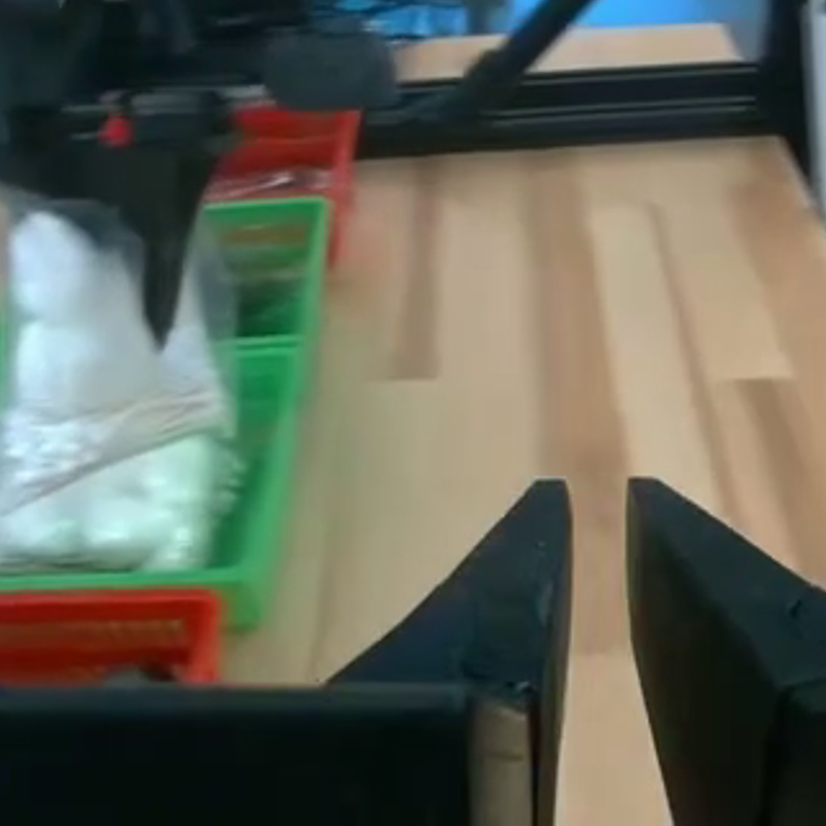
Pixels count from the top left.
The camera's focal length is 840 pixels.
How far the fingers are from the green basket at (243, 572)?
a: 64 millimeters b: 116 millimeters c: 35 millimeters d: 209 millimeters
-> d
